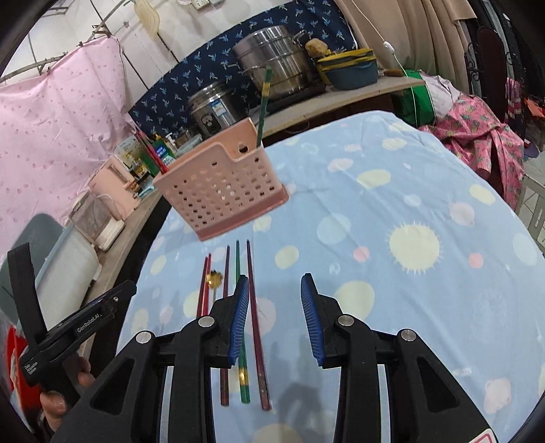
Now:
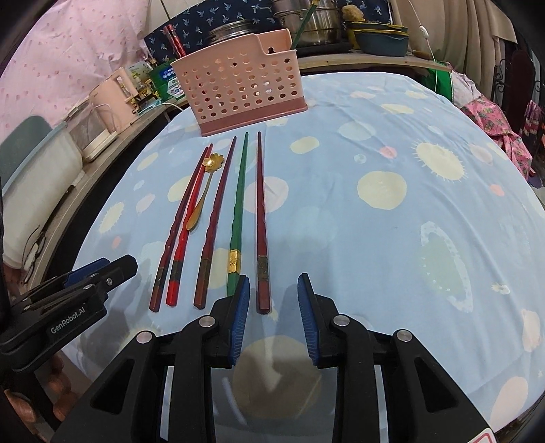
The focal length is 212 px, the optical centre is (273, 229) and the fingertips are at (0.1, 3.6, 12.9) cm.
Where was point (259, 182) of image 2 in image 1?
[252, 304]
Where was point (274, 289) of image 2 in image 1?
[272, 394]
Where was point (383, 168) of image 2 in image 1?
[355, 276]
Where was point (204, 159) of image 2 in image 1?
[206, 274]
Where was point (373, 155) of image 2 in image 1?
[346, 262]
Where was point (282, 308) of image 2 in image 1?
[280, 407]
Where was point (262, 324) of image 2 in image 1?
[267, 416]
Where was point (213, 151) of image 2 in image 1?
[212, 266]
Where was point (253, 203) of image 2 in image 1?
[250, 325]
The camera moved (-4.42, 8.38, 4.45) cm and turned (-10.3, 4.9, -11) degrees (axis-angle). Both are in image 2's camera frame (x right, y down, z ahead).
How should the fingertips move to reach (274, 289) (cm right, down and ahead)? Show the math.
Same point in image 1: (272, 394)
Lens distortion: too large to triangulate
Depth: about 13.5 cm
Right of the camera = (x - centre x) * depth / focal length = (274 - 273) * 13.5 / 212 = 0.1 cm
Down from the camera = (y - centre y) * depth / focal length = (289 - 229) * 13.5 / 212 = 3.8 cm
Offset = (right, down, depth) - fingertips = (0.1, 3.8, 13.5) - (0.1, 3.6, 12.9) = (0.0, 0.2, 0.6) cm
Between the fingers? yes
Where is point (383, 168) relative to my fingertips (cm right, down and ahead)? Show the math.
Same point in image 1: (355, 276)
Lens distortion: too large to triangulate
Depth: about 17.6 cm
Right of the camera: about 10.4 cm
Down from the camera: about -5.8 cm
Offset = (right, down, depth) - fingertips = (10.4, -5.8, 17.6) - (0.1, 3.6, 12.9) = (10.3, -9.4, 4.7) cm
Between the fingers? no
